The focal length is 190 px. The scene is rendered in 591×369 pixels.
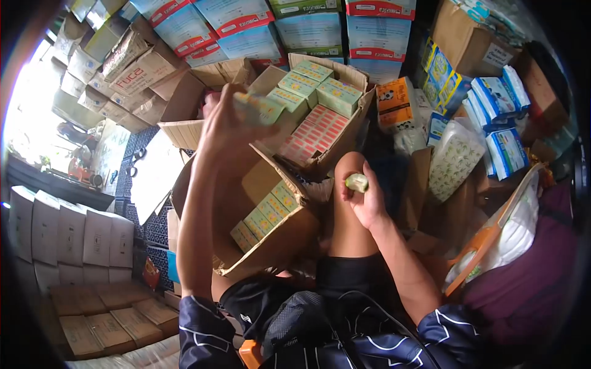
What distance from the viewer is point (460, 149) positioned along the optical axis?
477mm

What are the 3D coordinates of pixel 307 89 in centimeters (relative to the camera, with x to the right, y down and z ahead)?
(3.4, -31.4, 56.6)

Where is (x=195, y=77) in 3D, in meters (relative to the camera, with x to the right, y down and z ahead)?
(-0.608, -0.643, 0.880)

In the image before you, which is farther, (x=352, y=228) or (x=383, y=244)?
(x=352, y=228)

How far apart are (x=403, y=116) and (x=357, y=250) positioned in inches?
27.05

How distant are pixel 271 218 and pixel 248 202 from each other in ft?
0.630

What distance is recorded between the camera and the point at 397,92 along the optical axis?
0.782 metres

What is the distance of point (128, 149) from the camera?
1.524 metres

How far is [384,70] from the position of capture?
804 millimetres

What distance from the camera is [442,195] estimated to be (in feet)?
2.133

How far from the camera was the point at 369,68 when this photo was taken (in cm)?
81.7

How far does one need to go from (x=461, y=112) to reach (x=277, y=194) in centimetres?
93.9

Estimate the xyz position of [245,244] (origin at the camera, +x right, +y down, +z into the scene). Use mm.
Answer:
(-179, 206, 626)

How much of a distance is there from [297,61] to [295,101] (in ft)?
0.705

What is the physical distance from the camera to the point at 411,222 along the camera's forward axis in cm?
57.5

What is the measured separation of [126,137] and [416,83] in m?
3.368

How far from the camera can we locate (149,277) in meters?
1.015

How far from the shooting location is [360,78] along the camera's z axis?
1.788 feet

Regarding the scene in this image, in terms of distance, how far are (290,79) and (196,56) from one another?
69.1cm

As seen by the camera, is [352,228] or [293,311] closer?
[293,311]
